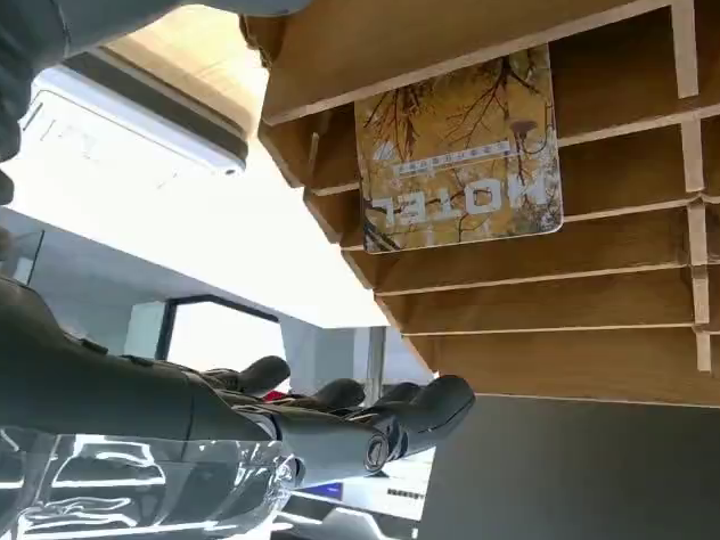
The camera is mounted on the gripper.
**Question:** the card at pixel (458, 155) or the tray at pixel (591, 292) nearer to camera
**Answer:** The card

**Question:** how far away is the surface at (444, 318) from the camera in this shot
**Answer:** Roughly 7.4 in

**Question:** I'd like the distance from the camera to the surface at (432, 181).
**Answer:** Roughly 5.1 in

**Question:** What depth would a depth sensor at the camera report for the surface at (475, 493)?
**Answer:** Roughly 10.3 in

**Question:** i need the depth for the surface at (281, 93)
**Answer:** Roughly 5.4 in

